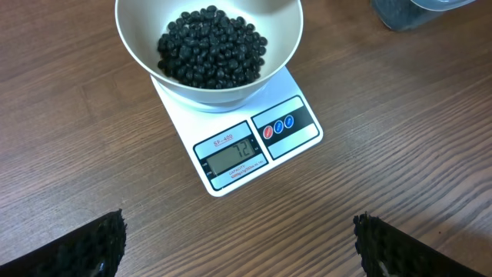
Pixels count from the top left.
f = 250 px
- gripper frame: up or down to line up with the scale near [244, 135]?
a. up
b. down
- b
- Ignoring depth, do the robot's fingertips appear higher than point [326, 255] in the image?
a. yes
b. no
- a
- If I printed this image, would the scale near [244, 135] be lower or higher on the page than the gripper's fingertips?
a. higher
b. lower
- a
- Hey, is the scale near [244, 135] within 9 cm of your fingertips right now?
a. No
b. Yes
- a
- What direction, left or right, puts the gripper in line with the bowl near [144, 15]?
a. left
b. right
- a
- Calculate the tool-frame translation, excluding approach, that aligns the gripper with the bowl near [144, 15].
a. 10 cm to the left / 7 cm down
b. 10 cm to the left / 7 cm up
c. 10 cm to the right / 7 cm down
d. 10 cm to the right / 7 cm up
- b
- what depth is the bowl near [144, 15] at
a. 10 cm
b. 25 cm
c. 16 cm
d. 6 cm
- b
